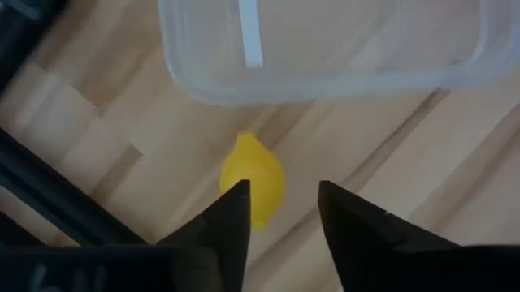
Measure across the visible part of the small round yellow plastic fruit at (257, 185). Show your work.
True span ≈ 5.0 cm
Opposite edges: (228, 156), (279, 206)
Span in the image = √((279 - 228)² + (206 - 156)²) = 71 px
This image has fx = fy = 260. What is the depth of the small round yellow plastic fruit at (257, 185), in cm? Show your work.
Depth = focal length × true span / span in the image = 260 × 5.0 / 71 = 18.3 cm
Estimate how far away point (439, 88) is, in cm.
19.2
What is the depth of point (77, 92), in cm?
19.5
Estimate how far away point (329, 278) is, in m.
0.211
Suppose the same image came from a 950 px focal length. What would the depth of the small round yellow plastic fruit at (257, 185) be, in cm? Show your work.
Depth = focal length × true span / span in the image = 950 × 5.0 / 71 = 66.9 cm
